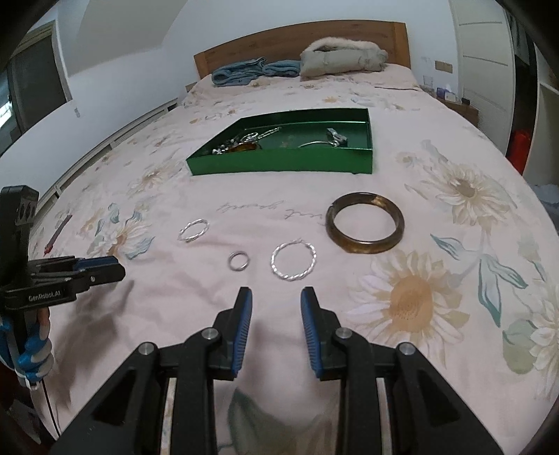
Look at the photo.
depth reading for the green tray at (280, 165): 0.282 meters
depth reading for the blue cloth at (251, 70): 1.176 meters
depth reading for the spot at (343, 244): 0.177 meters
depth reading for the spot at (409, 136): 0.301 meters
depth reading for the spot at (348, 213): 0.203 meters
depth reading for the spot at (288, 328): 0.139 meters
range to the spot at (281, 300): 0.156 meters
camera-to-spot at (259, 54) distance: 1.299 meters
